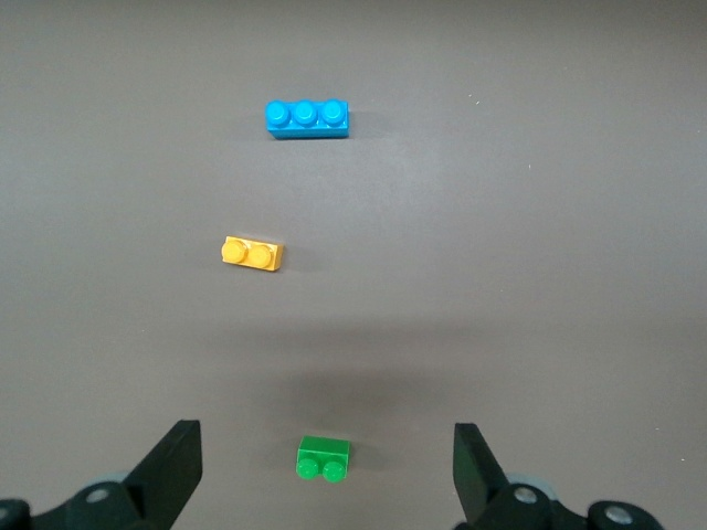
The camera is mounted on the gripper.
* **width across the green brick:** 43mm
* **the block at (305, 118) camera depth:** 480mm
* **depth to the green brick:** 525mm
